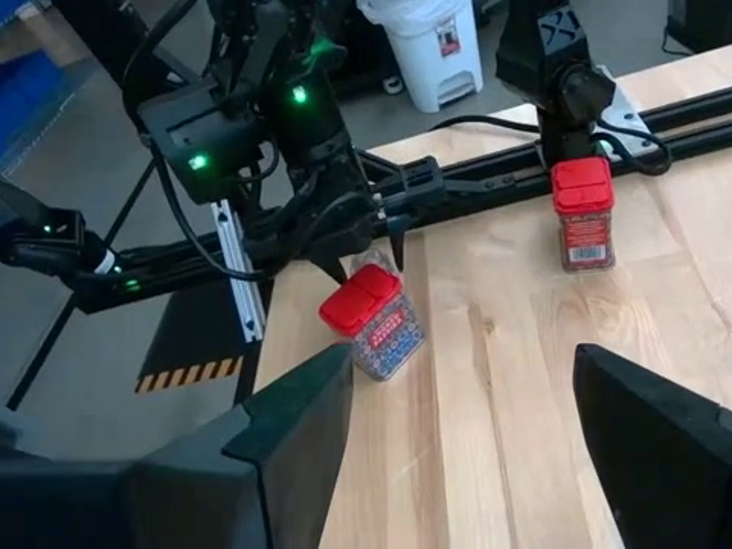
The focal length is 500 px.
Input: Which one is closer up, point (324, 133) or point (51, 240)? Reply in plain English.
Output: Point (324, 133) is in front.
Input: Which is closer to the camera if you compare point (449, 307) and point (12, 107)? Reply in plain English.
Output: It's point (449, 307).
